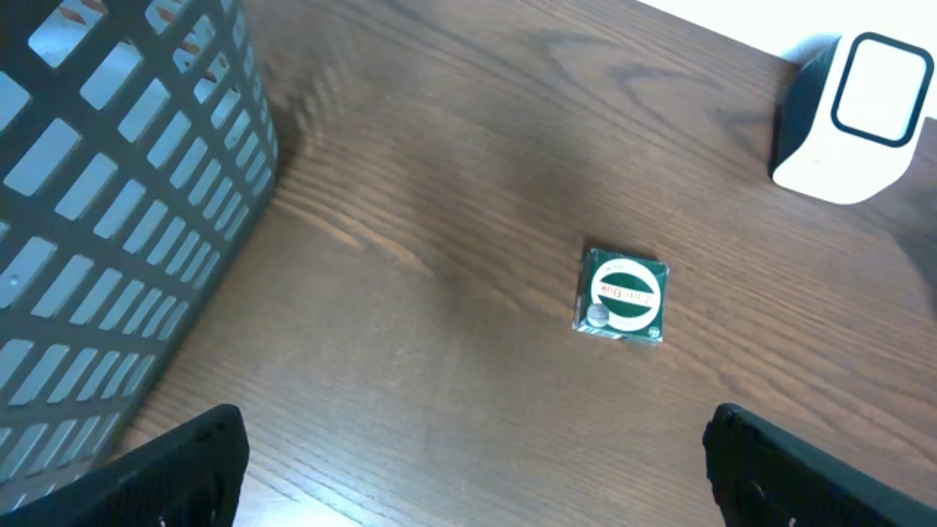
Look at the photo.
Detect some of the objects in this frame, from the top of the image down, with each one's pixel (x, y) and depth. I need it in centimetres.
1. white and black device: [852, 119], 38.4 cm
2. gray plastic basket: [138, 142], 19.0 cm
3. small green square box: [618, 296], 36.3 cm

